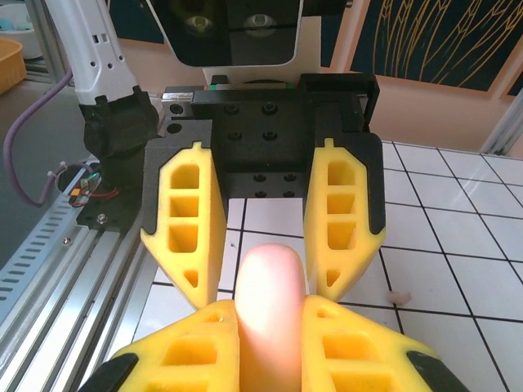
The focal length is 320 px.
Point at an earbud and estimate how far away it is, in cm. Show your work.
Location: (398, 297)
Opposite edges: (386, 297), (410, 300)
Apparent span = √((410 - 386)² + (300 - 297)²) = 24 px
Real span ≈ 3.2 cm
Depth = focal length × real span / apparent span = 320 × 3.2 / 24 = 42.7 cm
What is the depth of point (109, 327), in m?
0.341
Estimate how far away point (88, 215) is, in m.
0.435
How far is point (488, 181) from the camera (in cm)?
63.0
